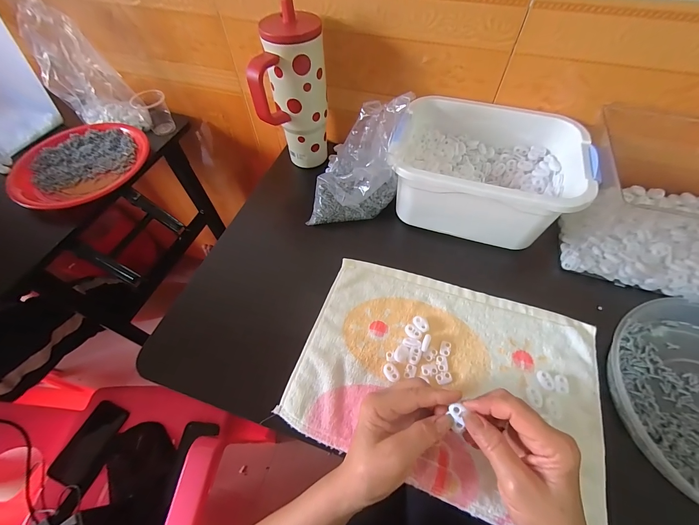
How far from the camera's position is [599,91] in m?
0.41

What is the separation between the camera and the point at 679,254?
1.361 ft

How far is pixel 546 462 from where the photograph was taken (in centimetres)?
23.5

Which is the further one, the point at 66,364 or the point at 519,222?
the point at 66,364

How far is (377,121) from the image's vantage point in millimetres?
429

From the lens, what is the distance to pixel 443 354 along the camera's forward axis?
0.37 m

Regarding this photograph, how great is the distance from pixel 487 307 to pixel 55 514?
0.97m

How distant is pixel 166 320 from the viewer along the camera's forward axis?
39.9 cm

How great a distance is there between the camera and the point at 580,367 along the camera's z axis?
354 millimetres

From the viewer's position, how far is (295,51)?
1.346 feet

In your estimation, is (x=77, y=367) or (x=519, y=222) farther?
(x=77, y=367)

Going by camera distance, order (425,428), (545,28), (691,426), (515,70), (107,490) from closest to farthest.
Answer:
(425,428) < (691,426) < (545,28) < (515,70) < (107,490)

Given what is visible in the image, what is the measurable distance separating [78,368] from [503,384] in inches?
61.31

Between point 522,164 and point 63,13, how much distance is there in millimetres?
869

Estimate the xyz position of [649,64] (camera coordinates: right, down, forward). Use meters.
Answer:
(0.369, -0.244, 0.371)

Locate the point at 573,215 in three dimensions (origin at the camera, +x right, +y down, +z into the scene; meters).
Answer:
(0.347, -0.072, 0.467)

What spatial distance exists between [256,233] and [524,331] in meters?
0.43

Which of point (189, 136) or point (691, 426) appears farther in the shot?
point (189, 136)

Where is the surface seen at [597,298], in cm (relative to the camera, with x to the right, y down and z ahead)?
(34.1, 5.0, 41.5)

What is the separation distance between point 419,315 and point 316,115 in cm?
35.0

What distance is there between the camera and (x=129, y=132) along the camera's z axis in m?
0.62

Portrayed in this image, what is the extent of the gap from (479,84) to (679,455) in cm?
50.5

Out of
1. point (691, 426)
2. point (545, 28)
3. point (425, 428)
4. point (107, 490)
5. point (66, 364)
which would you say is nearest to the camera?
point (425, 428)
